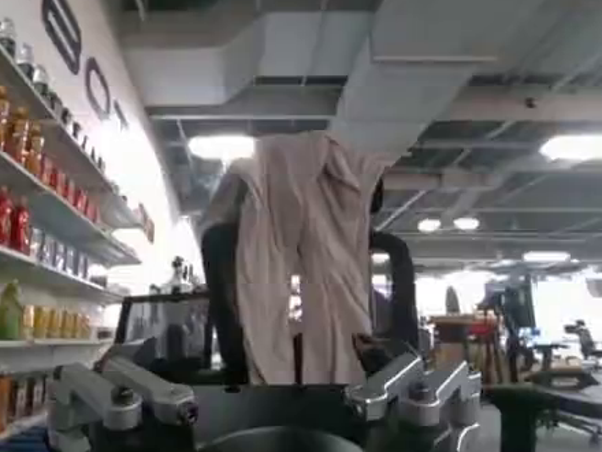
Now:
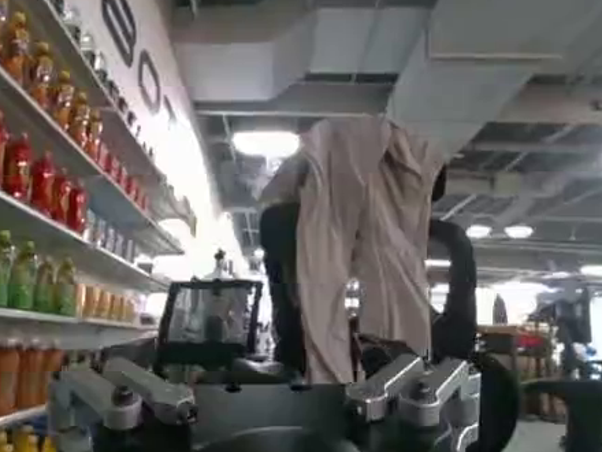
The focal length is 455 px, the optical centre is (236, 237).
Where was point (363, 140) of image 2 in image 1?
[300, 156]
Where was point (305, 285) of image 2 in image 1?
[247, 307]
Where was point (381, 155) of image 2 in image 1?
[318, 172]
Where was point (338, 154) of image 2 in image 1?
[276, 170]
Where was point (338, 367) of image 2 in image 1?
hidden
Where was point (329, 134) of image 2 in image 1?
[267, 152]
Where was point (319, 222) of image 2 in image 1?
[259, 241]
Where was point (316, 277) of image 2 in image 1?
[258, 298]
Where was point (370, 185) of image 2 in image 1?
[308, 201]
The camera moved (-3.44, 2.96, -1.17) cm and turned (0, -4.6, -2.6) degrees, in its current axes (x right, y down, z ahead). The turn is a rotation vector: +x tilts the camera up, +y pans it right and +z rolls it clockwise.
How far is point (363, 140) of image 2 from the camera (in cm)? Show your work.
Match in image 1: (300, 156)
Lens distortion: small
With the camera's turn undone = (300, 156) rotated by (0, 4.6, 2.6) degrees = (341, 159)
Parallax in x = 341 - 363 = -22 px
Pixels from centre = 341 - 236 = 105 px
Depth = (focal length × move right - pixels from centre × move ahead) / parallax = (455 × (-3.44) - 105 × (-1.17)) / (-22) = (-1565.2 - (-122.85)) / (-22) = -1442.35 / (-22) = 65.6 cm
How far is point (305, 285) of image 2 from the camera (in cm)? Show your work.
Match in image 1: (247, 307)
Lens distortion: small
With the camera's turn undone = (247, 307) rotated by (0, 4.6, 2.6) degrees = (280, 309)
Parallax in x = 280 - 305 = -25 px
Pixels from centre = 280 - 236 = 44 px
Depth = (focal length × move right - pixels from centre × move ahead) / parallax = (455 × (-3.44) - 44 × (-1.17)) / (-25) = (-1565.2 - (-51.48)) / (-25) = -1513.72 / (-25) = 60.5 cm
